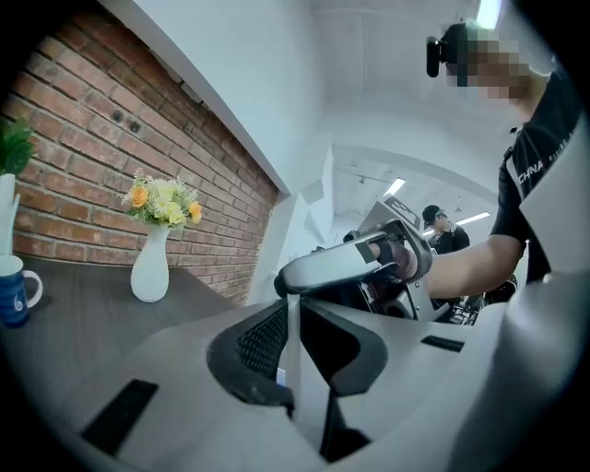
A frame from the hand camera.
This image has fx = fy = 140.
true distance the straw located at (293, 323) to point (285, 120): 1.0 m
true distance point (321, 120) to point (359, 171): 2.0 m
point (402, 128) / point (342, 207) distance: 4.0 m
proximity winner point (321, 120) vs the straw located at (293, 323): the straw located at (293, 323)
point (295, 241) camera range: 1.4 m
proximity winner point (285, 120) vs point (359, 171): point (285, 120)
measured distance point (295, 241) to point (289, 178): 0.6 m
